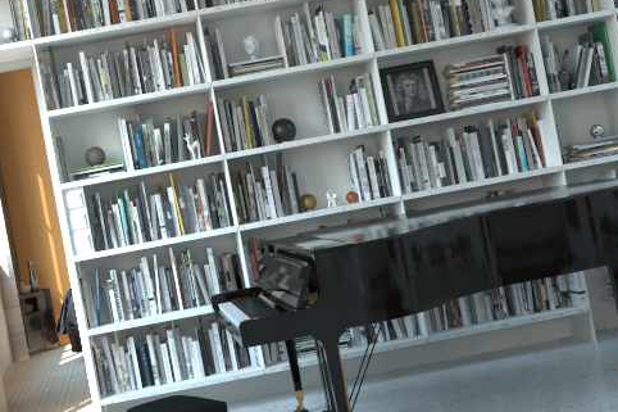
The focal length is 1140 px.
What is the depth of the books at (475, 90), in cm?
597.1
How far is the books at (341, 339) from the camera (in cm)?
589.7
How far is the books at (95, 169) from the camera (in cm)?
588.4
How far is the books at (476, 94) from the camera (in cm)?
597.4
